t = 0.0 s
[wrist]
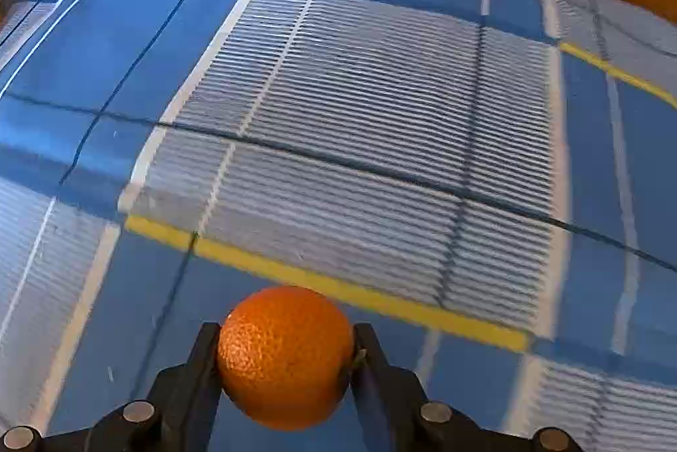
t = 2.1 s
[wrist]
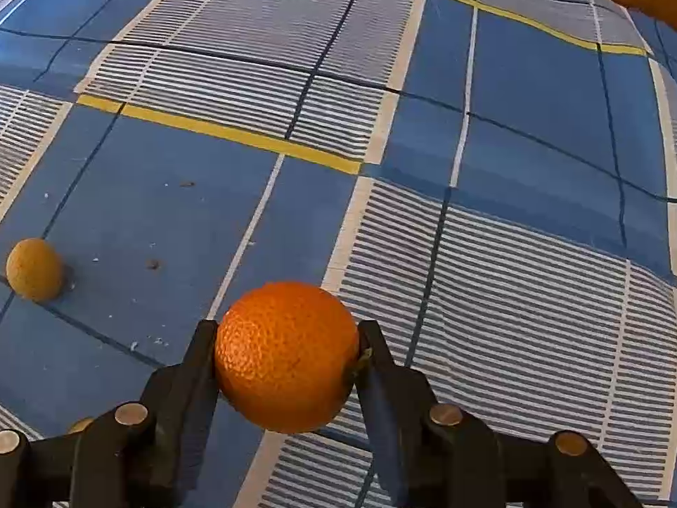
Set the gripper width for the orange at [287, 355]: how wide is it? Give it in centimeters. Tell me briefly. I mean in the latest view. Close to 3.5 centimetres.
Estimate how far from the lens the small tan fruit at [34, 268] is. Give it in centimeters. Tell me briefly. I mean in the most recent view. Roughly 15.8 centimetres from the viewpoint.
